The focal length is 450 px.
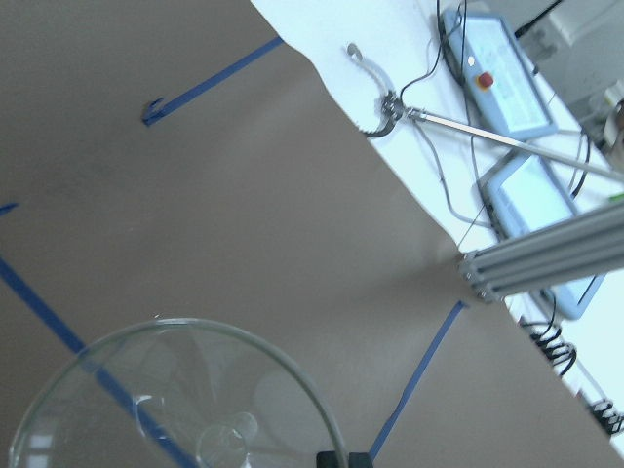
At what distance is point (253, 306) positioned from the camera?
0.442 metres

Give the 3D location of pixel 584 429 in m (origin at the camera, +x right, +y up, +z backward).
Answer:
(0.374, -0.266, -0.618)

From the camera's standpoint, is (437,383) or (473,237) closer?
(437,383)

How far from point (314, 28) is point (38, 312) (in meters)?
0.613

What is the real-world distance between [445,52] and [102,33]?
26.58 inches

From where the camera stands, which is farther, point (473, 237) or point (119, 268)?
point (473, 237)

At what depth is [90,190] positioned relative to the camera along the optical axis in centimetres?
40.1

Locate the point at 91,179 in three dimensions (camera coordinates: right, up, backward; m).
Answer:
(-0.198, 0.050, -0.405)

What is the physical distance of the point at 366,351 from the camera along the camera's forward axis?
19.19 inches

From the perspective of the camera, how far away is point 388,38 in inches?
33.05

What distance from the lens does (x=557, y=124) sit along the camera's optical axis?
971 mm

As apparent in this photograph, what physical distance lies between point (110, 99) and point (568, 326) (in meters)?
0.842

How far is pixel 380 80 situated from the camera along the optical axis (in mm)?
794

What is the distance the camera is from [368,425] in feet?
1.516

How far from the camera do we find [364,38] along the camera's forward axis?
807mm

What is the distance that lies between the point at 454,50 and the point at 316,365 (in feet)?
2.347

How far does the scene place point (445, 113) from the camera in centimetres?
85.5

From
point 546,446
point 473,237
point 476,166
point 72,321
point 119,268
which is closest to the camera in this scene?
point 72,321

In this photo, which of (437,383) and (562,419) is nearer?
(437,383)

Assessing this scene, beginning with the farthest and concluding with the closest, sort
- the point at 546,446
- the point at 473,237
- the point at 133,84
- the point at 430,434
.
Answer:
1. the point at 473,237
2. the point at 546,446
3. the point at 430,434
4. the point at 133,84

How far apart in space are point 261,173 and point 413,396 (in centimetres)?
29.7

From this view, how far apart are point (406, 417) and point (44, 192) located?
41.5cm

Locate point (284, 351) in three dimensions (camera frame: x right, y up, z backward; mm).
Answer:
(-27, -113, -443)
